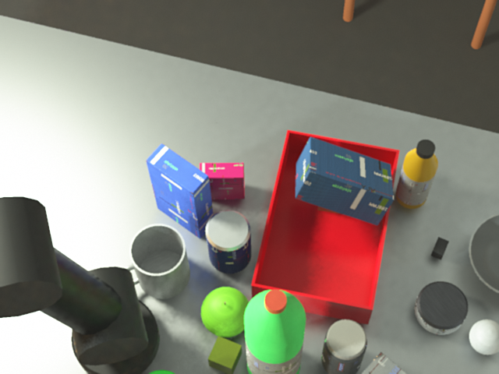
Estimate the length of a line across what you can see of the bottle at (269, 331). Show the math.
True size ≈ 8.4 cm
Opposite edges: (245, 331), (304, 331)
Size in pixels = 304 − 245 = 59 px
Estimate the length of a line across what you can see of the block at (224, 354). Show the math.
True size ≈ 4.9 cm
Opposite edges: (219, 369), (230, 341)
Size in pixels = √((230 − 219)² + (369 − 341)²) = 30 px
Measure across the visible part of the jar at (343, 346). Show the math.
True size ≈ 6.5 cm
Opposite edges: (323, 343), (365, 351)
Size in pixels = √((365 − 323)² + (351 − 343)²) = 43 px
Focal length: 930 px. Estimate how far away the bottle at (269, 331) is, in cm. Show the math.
Depth = focal length × true size / size in pixels = 930 × 8.4 / 59 = 132.4 cm
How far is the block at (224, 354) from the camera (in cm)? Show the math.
Depth = focal length × true size / size in pixels = 930 × 4.9 / 30 = 151.9 cm
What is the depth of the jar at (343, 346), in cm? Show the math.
Depth = focal length × true size / size in pixels = 930 × 6.5 / 43 = 140.6 cm
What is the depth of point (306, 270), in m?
1.61
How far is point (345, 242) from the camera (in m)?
1.63
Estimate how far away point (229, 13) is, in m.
2.76
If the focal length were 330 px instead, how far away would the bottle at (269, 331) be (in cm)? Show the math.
Depth = focal length × true size / size in pixels = 330 × 8.4 / 59 = 47.0 cm
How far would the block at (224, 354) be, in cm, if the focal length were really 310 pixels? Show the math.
Depth = focal length × true size / size in pixels = 310 × 4.9 / 30 = 50.6 cm
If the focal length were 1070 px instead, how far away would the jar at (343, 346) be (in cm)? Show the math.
Depth = focal length × true size / size in pixels = 1070 × 6.5 / 43 = 161.7 cm
